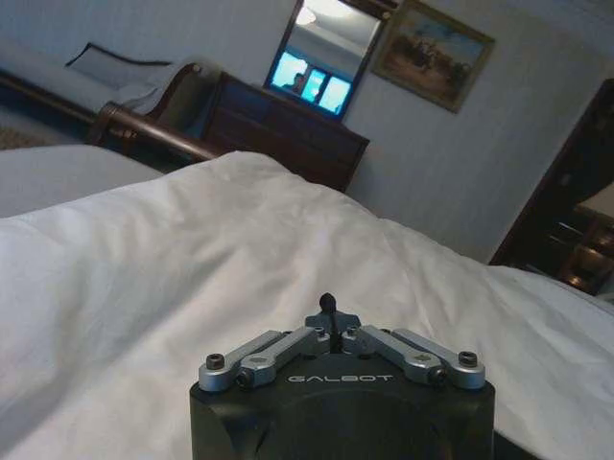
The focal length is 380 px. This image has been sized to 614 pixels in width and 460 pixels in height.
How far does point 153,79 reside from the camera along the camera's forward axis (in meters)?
2.577

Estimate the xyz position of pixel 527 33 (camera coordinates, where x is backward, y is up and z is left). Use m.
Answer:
(-2.936, 1.582, -1.705)

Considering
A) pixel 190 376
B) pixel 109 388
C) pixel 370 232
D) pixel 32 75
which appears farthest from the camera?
pixel 32 75

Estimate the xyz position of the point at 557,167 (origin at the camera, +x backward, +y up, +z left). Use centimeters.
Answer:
(-310.3, 56.2, -205.4)

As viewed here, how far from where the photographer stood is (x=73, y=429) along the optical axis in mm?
207

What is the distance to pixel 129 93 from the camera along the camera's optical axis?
2.552m

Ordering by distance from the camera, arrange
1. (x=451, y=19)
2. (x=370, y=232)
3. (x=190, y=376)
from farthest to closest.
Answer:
1. (x=451, y=19)
2. (x=370, y=232)
3. (x=190, y=376)

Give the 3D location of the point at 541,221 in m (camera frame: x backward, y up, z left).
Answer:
(-3.136, 0.111, -1.938)

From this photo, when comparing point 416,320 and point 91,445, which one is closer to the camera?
point 91,445

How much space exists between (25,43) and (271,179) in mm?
3186

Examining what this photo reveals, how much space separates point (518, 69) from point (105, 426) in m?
3.620

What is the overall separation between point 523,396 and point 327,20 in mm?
3075

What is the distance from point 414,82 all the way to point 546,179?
1375 mm

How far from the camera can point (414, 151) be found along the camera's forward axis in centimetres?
320.4

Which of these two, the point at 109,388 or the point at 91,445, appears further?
the point at 109,388

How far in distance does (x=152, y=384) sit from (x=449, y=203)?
3.357 m

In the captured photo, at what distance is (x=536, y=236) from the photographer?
3.149 metres

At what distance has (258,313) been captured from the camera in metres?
0.385

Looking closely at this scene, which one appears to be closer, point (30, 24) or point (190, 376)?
point (190, 376)

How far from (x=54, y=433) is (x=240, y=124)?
105.92 inches

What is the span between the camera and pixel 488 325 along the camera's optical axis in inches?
26.92

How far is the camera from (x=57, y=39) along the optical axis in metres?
3.000

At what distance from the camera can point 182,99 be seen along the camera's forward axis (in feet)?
8.508
